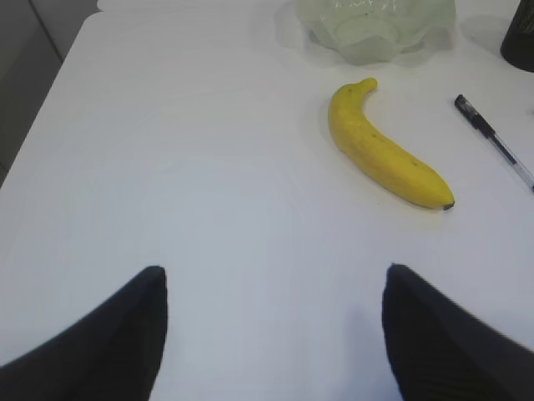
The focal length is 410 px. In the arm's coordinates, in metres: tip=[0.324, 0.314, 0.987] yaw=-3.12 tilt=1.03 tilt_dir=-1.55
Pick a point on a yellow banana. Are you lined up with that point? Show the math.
Yellow banana: pixel (385, 149)
Spot straight below the gripper: below the image
Error right in the image ≈ 0.112 m
Error up in the image ≈ 0.236 m
Image right, in the arm's axes = (cos(yaw), sin(yaw)) = (cos(-3.12), sin(-3.12)) = (-1.000, -0.022)
Image up, in the arm's axes = (-sin(yaw), cos(yaw)) = (0.022, -1.000)
Move = error right × image right + error up × image up = 0.112 × (-1.000, -0.022) + 0.236 × (0.022, -1.000) = (-0.107, -0.238) m
New position = tip + move = (0.324, 0.314) + (-0.107, -0.238) = (0.217, 0.076) m
Distance to move = √((-0.107)² + (-0.238)²) = 0.261 m
Lined up (within 0.02 m)? 0.261 ≥ 0.02, so no
